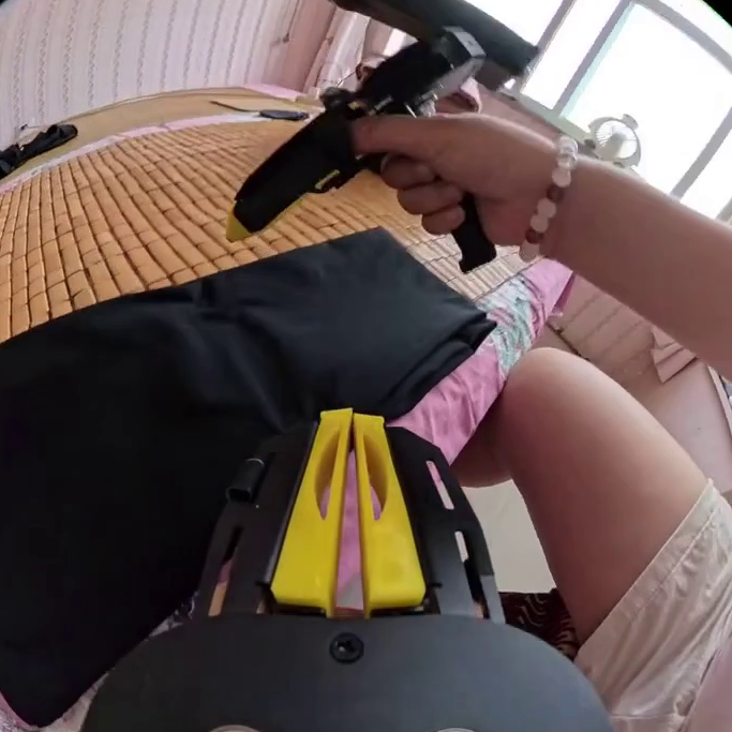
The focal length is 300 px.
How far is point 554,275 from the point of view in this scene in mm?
686

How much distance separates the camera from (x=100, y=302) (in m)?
0.23

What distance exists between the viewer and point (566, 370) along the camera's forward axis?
348 mm

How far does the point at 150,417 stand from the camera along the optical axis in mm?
192

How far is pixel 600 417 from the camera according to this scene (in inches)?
10.84

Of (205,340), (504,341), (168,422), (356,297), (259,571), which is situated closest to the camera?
(259,571)

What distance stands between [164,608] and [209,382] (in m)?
0.17

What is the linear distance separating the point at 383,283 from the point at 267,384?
200 millimetres

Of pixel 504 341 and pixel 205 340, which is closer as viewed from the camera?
pixel 205 340

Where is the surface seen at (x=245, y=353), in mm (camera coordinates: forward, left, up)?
(251, 104, 13)

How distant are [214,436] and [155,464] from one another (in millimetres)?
48

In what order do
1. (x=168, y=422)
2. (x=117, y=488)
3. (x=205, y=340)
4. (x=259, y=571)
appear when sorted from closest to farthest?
1. (x=259, y=571)
2. (x=117, y=488)
3. (x=168, y=422)
4. (x=205, y=340)

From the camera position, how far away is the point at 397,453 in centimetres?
9.6

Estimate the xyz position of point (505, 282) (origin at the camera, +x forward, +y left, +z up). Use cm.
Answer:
(52.4, -25.7, 16.0)

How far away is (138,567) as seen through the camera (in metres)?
0.13

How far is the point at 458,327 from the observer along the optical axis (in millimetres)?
363

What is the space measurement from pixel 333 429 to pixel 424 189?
0.16 metres

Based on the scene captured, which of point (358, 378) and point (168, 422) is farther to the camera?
point (358, 378)

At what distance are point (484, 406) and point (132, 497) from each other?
0.37m

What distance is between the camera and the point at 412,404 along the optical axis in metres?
0.28

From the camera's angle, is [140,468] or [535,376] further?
[535,376]

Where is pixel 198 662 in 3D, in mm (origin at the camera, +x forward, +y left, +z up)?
(32, 31, -52)
